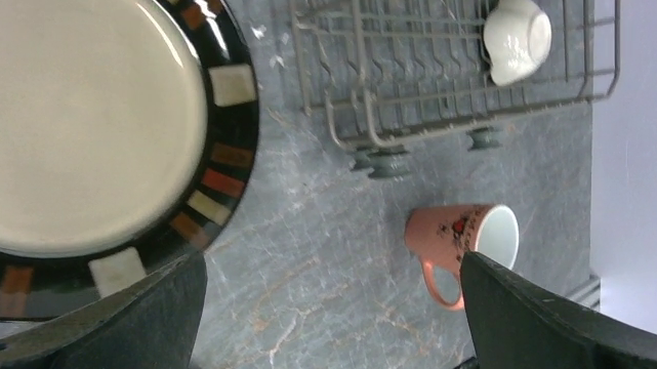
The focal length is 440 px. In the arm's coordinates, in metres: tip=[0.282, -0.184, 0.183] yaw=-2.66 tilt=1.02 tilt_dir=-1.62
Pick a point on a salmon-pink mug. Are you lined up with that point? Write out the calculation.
Salmon-pink mug: pixel (456, 241)
Where the gripper would land if it went straight down: (174, 227)
Offset right in the image ≈ 0.221 m
Offset up in the image ≈ -0.025 m
Image right, in the arm's axes = (cos(yaw), sin(yaw)) = (cos(-2.66), sin(-2.66)) = (-0.886, -0.463)
Image up, in the arm's axes = (-sin(yaw), cos(yaw)) = (0.463, -0.886)
Move = offset right * image right + offset up * image up = 0.221 * (-0.886, -0.463) + (-0.025) * (0.463, -0.886) = (-0.207, -0.080) m
Target = tip + move = (0.282, -0.184) + (-0.207, -0.080) = (0.075, -0.264) m
Distance to move = sqrt((-0.207)^2 + (-0.080)^2) = 0.222 m
Lined up (within 0.02 m)? 0.222 >= 0.02, so no
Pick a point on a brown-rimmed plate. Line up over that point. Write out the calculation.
Brown-rimmed plate: pixel (40, 103)
Where the gripper would land if it went straight down: (174, 227)
Offset right in the image ≈ -0.065 m
Offset up in the image ≈ 0.069 m
Image right, in the arm's axes = (cos(yaw), sin(yaw)) = (cos(-2.66), sin(-2.66)) = (-0.886, -0.463)
Image up, in the arm's axes = (-sin(yaw), cos(yaw)) = (0.463, -0.886)
Move = offset right * image right + offset up * image up = -0.065 * (-0.886, -0.463) + 0.069 * (0.463, -0.886) = (0.090, -0.031) m
Target = tip + move = (0.282, -0.184) + (0.090, -0.031) = (0.372, -0.215) m
Distance to move = sqrt(0.090^2 + (-0.031)^2) = 0.095 m
Already lined up (within 0.02 m)? 0.095 >= 0.02, so no
